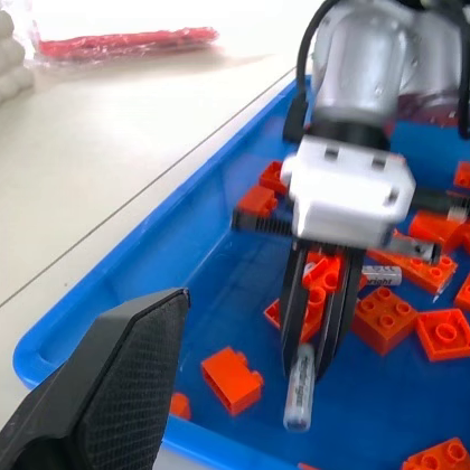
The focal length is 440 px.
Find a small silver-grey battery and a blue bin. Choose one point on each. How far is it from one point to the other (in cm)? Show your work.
Small silver-grey battery: at (302, 379), depth ≈ 22.0 cm
Blue bin: at (382, 409), depth ≈ 23.1 cm
Difference in the image plane ≈ 4.6 cm
Depth difference = 23.1 − 22.0 = 1.1 cm
Straight-line distance = √(difference in the image plane² + depth difference²) = √(4.6² + 1.1²) = 4.7 cm
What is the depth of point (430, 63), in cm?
21.5
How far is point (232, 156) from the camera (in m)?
0.301
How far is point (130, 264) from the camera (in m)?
0.227
